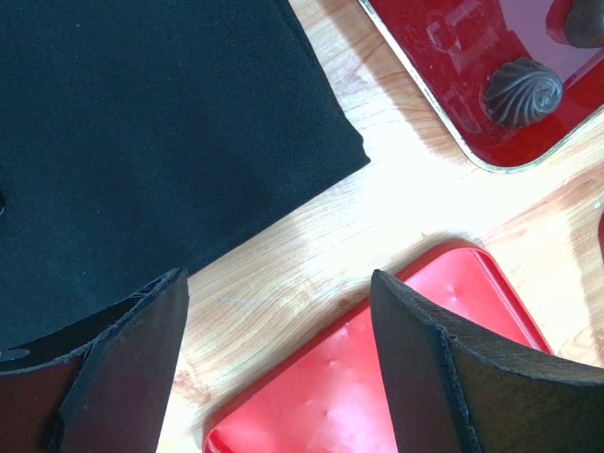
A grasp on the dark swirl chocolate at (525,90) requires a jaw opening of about 3 cm.
